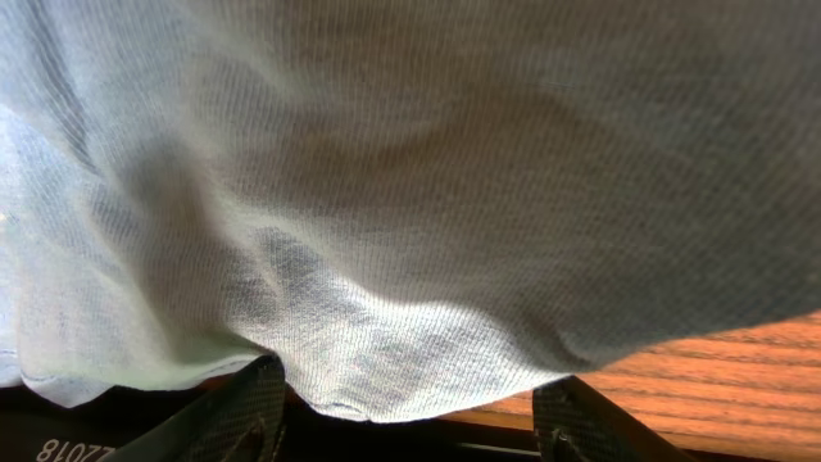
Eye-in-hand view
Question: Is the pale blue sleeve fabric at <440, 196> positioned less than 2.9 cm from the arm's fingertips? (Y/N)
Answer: N

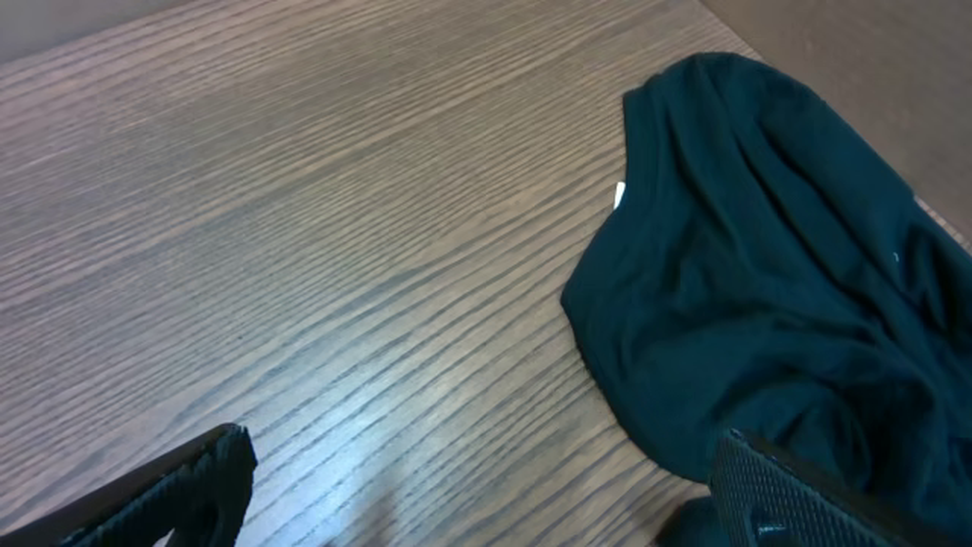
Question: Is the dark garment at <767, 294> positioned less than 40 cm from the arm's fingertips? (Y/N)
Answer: Y

